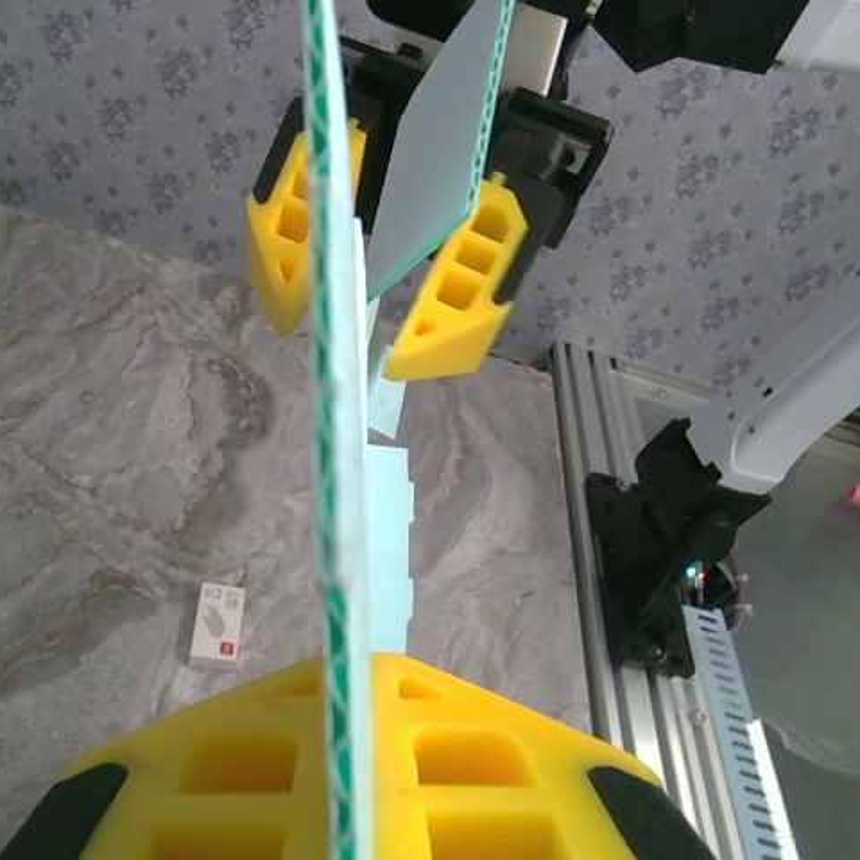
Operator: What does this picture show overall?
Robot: Robot grippers with yellow fingers are holding a pale, corrugated piece of cardboard above a grey marbled surface, with a small white box lying nearby.
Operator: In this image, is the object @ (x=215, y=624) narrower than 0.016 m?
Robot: no
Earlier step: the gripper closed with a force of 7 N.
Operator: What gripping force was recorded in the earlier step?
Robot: The recorded gripping force was 7 N.
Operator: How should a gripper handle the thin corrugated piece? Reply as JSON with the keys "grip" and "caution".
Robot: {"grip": "pinch the flat faces gently between the fingers", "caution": "avoid squeezing hard, as the corrugated layers could crush or crease"}
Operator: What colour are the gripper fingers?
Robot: Yellow, with some black parts.
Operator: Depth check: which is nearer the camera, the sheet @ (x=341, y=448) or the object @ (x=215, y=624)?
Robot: the sheet
